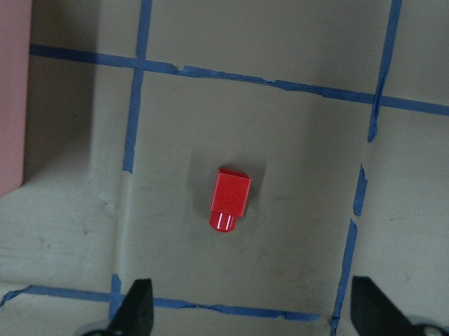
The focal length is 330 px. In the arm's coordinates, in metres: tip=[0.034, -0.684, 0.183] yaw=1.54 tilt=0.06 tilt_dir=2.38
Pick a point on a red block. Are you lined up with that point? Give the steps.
Red block: at (229, 199)
Going straight down, the gripper lands at: (232, 219)
Offset right in the image: about -0.003 m
Offset up in the image: about 0.021 m
Image right, in the arm's axes = (cos(yaw), sin(yaw)) = (cos(1.54), sin(1.54)) = (0.031, 1.000)
Image up, in the arm's axes = (-sin(yaw), cos(yaw)) = (-1.000, 0.031)
Move = offset right * image right + offset up * image up = -0.003 * (0.031, 1.000) + 0.021 * (-1.000, 0.031) = (-0.021, -0.002) m
Target = tip + move = (0.034, -0.684) + (-0.021, -0.002) = (0.013, -0.686) m
Length of the move = sqrt((-0.021)^2 + (-0.002)^2) = 0.021 m
Lined up (within 0.02 m)? 0.021 >= 0.02, so no
